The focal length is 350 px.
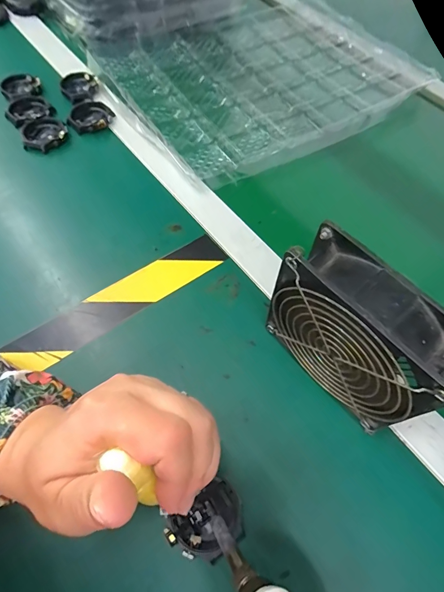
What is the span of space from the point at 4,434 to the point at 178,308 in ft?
0.543

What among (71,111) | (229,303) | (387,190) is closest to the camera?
(229,303)

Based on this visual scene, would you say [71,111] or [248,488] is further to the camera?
[71,111]

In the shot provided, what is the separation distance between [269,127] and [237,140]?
0.054 meters

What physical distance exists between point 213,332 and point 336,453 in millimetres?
140

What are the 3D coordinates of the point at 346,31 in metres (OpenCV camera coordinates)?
(0.226, -0.481, 0.627)

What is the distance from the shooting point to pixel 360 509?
0.832 feet

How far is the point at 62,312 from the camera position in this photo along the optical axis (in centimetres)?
31.4

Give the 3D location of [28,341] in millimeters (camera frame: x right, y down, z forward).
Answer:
(-163, 38, 297)

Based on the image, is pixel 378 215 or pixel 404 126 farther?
pixel 378 215

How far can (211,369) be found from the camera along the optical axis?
0.294 meters

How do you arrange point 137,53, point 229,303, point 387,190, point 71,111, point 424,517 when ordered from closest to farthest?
1. point 424,517
2. point 229,303
3. point 71,111
4. point 137,53
5. point 387,190

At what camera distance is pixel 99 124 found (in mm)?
452

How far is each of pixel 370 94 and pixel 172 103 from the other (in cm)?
31.4

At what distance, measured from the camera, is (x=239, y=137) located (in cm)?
45.7

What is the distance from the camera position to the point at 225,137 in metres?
0.454

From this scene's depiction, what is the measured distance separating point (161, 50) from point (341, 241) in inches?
20.99

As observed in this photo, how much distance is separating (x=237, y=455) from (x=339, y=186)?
0.515 metres

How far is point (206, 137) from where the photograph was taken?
45.1 centimetres

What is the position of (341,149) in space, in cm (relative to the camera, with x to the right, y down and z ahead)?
(19.7, -24.3, 56.9)

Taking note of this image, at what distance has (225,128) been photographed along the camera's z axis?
46.4 cm

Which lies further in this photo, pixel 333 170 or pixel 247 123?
pixel 333 170

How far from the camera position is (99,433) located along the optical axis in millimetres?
144
